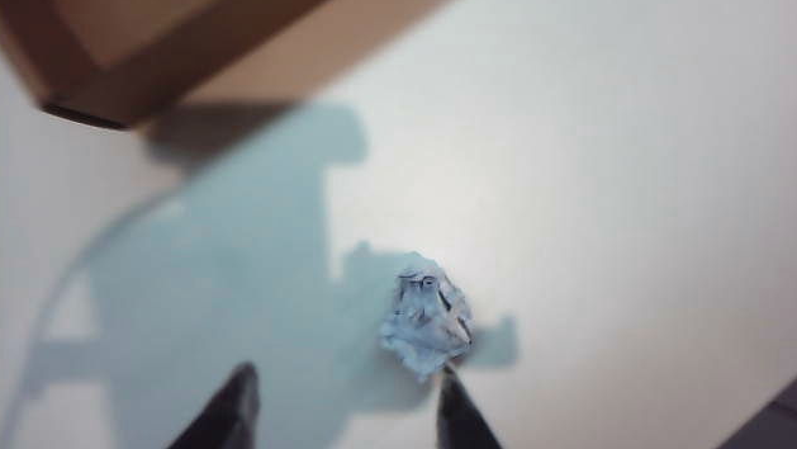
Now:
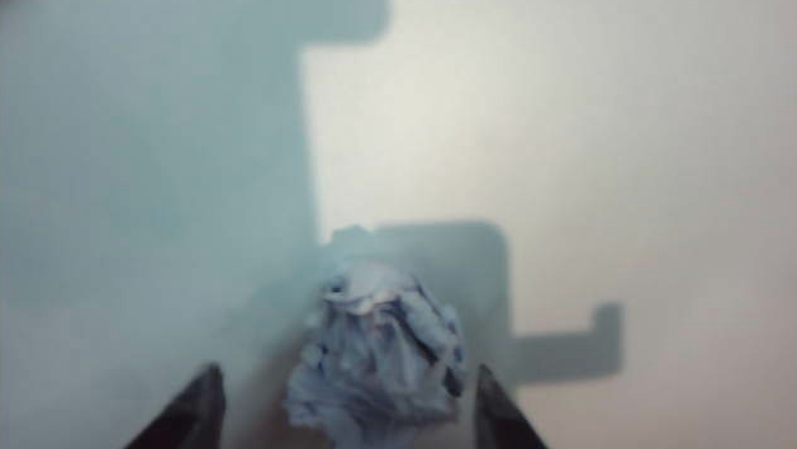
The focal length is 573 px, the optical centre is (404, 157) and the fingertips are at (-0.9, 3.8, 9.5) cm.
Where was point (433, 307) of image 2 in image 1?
[452, 285]
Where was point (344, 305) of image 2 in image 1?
[408, 277]
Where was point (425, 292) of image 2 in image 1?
[448, 278]
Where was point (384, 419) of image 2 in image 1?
[429, 348]
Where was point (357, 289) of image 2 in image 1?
[415, 269]
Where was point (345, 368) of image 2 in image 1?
[409, 316]
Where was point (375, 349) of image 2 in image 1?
[424, 301]
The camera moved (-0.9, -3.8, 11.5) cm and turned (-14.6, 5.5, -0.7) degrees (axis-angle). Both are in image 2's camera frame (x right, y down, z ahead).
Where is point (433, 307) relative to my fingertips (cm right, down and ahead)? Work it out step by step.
In image 1: (452, 285)
Lens distortion: small
Corrected for the turn = (452, 285) rotated by (14.6, -5.5, 0.7) degrees = (395, 137)
Shift in y = 137 − 307 = -170 px
Pixels from centre = 137 − 157 = -20 px
Depth = (focal length × move down − pixels from centre × move ahead) / shift = (573 × (-3.8) − (-20) × 11.5) / (-170) = (-2177.4 − (-230)) / (-170) = -1947.4 / (-170) = 11.5 cm
Right of the camera = (x − centre x) × depth / focal length = (433 − 404) × 11.5 / 573 = 0.6 cm
Down from the camera = (y − centre y) × depth / focal length = (307 − 157) × 11.5 / 573 = 3.0 cm
Offset = (right, down, depth) − fingertips = (0.6, 3.0, 11.5) − (-0.9, 3.8, 9.5) = (1.5, -0.8, 2.0) cm
Between the fingers? no
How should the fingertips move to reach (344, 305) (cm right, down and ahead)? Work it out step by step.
In image 1: (408, 277)
Lens distortion: small
Corrected for the turn = (408, 277) rotated by (14.6, -5.5, 0.7) degrees = (352, 129)
Shift in y = 129 − 305 = -176 px
Pixels from centre = 129 − 157 = -28 px
Depth = (focal length × move down − pixels from centre × move ahead) / shift = (573 × (-3.8) − (-28) × 11.5) / (-176) = (-2177.4 − (-322)) / (-176) = -1855.4 / (-176) = 10.5 cm
Right of the camera = (x − centre x) × depth / focal length = (344 − 404) × 10.5 / 573 = -1.1 cm
Down from the camera = (y − centre y) × depth / focal length = (305 − 157) × 10.5 / 573 = 2.7 cm
Offset = (right, down, depth) − fingertips = (-1.1, 2.7, 10.5) − (-0.9, 3.8, 9.5) = (-0.2, -1.1, 1.0) cm
Between the fingers? maybe
